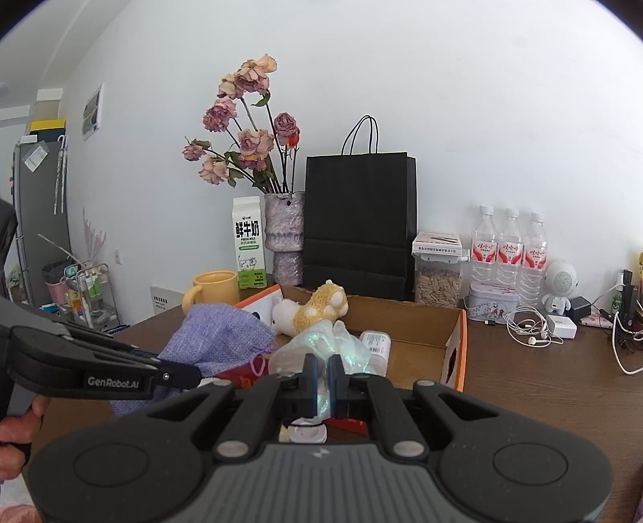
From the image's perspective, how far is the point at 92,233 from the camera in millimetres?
1624

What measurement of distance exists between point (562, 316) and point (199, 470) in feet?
2.419

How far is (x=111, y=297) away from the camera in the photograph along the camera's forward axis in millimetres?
1607

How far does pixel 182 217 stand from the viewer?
1.084 metres

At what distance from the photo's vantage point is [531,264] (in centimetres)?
53.2

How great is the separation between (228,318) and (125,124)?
5.358ft

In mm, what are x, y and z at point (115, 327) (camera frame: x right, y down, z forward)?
(-1342, 237, 1596)

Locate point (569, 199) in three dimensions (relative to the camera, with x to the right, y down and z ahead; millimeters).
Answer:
(567, -208, 486)

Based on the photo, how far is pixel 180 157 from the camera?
1.011 metres

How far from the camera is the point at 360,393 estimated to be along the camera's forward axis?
94 mm

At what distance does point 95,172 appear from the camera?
143.6 cm

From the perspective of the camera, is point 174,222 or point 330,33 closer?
point 330,33

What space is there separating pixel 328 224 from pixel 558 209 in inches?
21.84

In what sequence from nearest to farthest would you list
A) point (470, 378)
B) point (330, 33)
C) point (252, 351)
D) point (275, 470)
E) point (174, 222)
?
1. point (275, 470)
2. point (252, 351)
3. point (470, 378)
4. point (330, 33)
5. point (174, 222)

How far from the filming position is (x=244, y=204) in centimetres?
72.0

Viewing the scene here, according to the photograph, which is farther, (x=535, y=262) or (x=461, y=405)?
(x=535, y=262)

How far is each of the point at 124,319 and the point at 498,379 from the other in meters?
1.984

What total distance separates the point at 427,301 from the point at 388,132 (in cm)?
41.8

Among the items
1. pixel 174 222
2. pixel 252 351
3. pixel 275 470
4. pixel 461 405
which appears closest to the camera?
pixel 275 470

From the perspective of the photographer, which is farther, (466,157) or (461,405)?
(466,157)

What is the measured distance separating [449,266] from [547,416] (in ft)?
1.169

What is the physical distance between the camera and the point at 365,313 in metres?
0.492

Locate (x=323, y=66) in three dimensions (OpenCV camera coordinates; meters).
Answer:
(0.004, -0.626, 0.664)
